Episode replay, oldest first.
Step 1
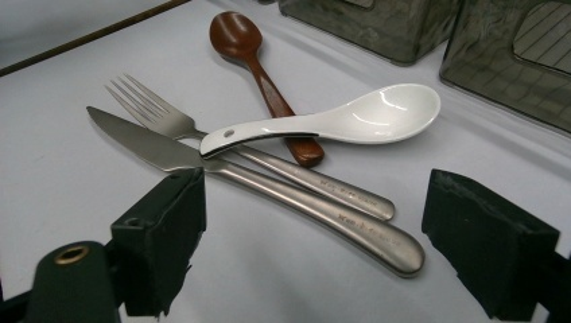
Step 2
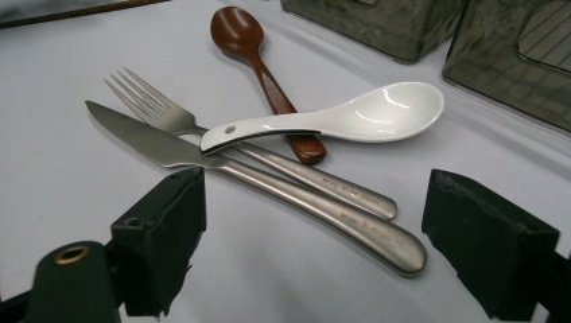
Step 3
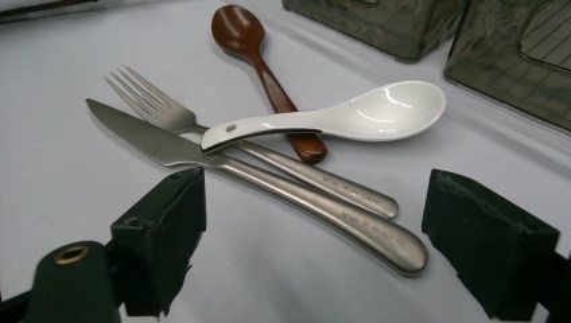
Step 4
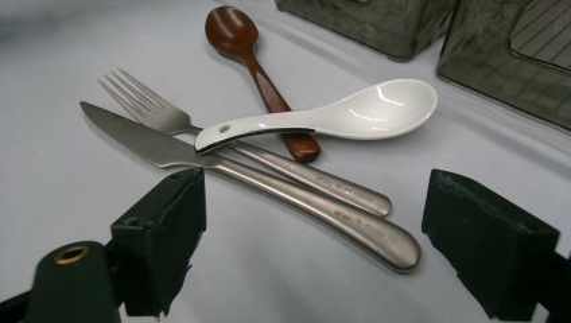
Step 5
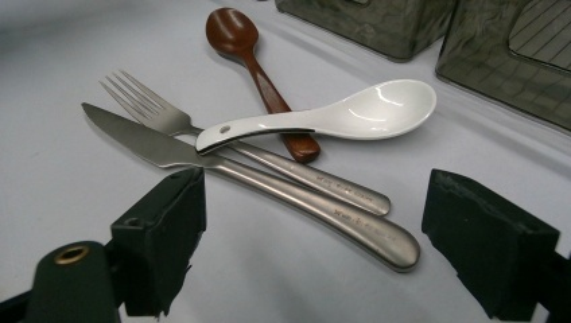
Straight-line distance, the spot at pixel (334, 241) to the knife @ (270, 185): 4.2 cm.
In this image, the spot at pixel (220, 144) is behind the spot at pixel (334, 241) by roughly 2.9 cm.
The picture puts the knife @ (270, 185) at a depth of 14.9 cm.
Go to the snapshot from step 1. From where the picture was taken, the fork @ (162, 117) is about 19.9 cm away.
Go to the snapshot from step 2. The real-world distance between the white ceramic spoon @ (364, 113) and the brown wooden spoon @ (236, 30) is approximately 13.3 cm.
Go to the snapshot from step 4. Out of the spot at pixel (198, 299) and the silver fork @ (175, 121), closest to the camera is the spot at pixel (198, 299).
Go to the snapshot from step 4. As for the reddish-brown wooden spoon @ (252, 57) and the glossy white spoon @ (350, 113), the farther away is the reddish-brown wooden spoon.
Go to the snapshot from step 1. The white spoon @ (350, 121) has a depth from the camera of 16.5 cm.
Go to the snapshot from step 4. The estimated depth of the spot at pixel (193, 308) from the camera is 11.8 cm.
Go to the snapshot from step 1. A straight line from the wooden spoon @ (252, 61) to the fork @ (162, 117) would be 7.6 cm long.
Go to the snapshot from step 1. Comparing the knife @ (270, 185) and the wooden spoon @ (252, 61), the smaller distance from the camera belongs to the knife.
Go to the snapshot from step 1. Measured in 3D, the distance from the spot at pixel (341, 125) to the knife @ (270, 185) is 5.2 cm.
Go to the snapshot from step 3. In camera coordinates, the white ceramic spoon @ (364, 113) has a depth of 16.4 cm.
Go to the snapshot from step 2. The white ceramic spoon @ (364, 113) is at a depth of 16.4 cm.
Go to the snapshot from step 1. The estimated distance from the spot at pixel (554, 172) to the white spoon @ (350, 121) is 10.2 cm.
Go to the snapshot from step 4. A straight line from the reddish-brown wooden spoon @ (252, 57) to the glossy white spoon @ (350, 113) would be 9.1 cm long.
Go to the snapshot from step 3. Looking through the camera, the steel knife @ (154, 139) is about 17.6 cm away.
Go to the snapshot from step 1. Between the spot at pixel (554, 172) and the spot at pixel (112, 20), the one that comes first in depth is the spot at pixel (554, 172).
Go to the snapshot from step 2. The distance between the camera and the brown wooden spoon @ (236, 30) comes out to 23.3 cm.
